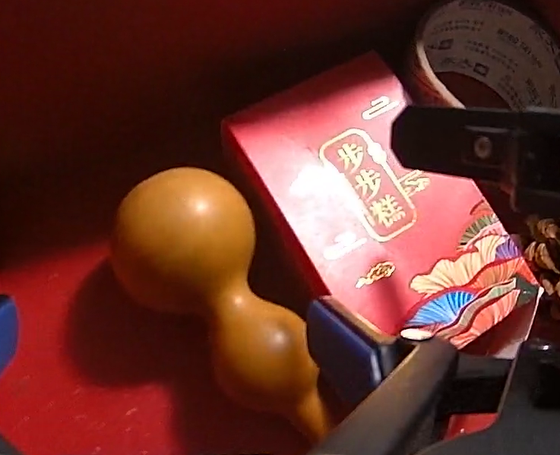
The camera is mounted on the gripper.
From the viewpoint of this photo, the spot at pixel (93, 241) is 24.4 cm away.
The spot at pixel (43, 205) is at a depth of 24.7 cm.
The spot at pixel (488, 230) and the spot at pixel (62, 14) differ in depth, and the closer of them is the spot at pixel (62, 14).
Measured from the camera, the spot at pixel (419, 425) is 7.9 cm away.
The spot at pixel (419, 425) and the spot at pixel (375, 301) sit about 12.4 cm from each other.
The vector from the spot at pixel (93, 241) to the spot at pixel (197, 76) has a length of 8.7 cm.
